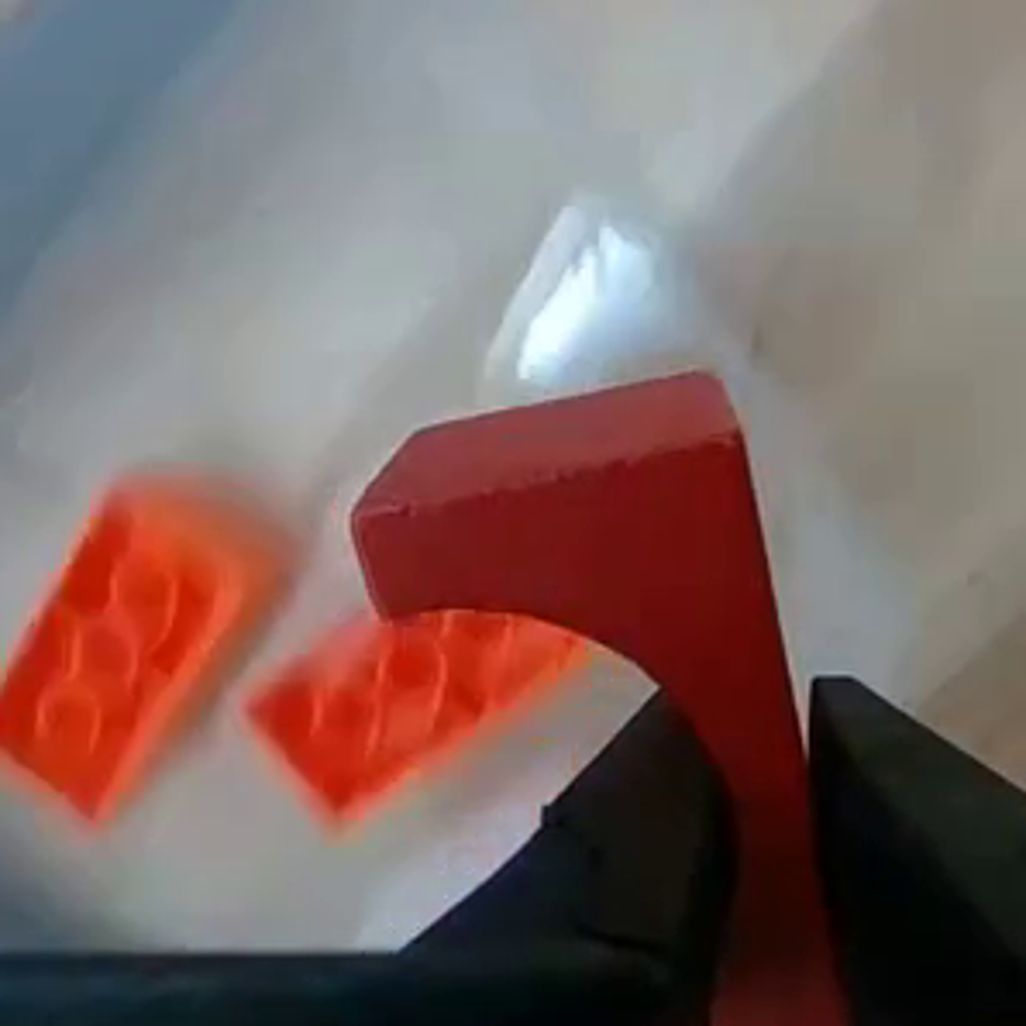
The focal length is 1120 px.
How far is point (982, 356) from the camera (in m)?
0.21
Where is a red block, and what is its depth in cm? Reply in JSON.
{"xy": [559, 511], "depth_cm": 7.9}
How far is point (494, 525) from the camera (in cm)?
8.0
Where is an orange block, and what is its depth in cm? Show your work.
Pixel: (170, 580)
Opposite edges: (33, 780), (220, 500)
Apparent size = sqrt((220 - 33)^2 + (780 - 500)^2) = 337 px
Physical size ≈ 6.5 cm
Depth = focal length * physical size / apparent size = 1120 * 6.5 / 337 = 21.6 cm
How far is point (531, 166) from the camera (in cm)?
21.4
